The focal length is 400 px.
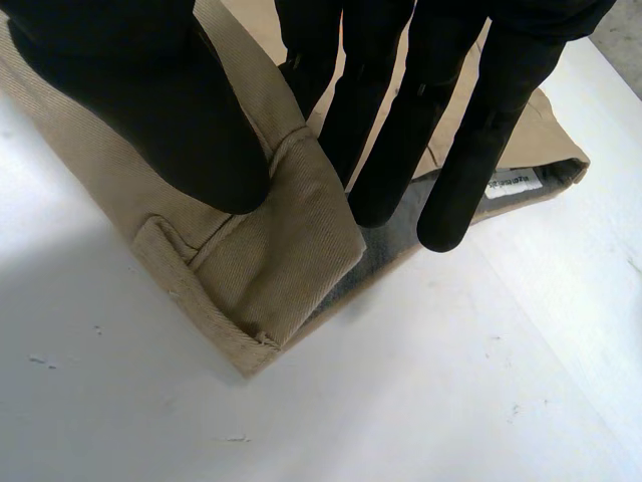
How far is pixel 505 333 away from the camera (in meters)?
0.206

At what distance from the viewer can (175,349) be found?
5.09 inches

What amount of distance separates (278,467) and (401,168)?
10.6 centimetres

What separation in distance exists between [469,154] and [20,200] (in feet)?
0.470

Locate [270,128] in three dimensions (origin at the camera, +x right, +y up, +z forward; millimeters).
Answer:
(-14, 32, 117)

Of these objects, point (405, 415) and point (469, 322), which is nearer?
point (405, 415)

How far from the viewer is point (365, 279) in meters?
0.178

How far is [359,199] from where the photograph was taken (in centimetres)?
13.6

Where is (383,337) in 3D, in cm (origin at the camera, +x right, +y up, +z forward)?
(2.8, -4.3, 16.9)

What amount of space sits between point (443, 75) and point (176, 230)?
95 mm

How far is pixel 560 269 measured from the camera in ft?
0.846

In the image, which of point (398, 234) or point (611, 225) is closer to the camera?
point (398, 234)

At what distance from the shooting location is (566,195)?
12.19 inches

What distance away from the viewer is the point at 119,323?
4.93 inches

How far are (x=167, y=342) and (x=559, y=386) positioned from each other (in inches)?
7.86

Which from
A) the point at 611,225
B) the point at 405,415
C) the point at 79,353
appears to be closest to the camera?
the point at 79,353

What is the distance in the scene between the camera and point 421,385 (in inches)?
6.60
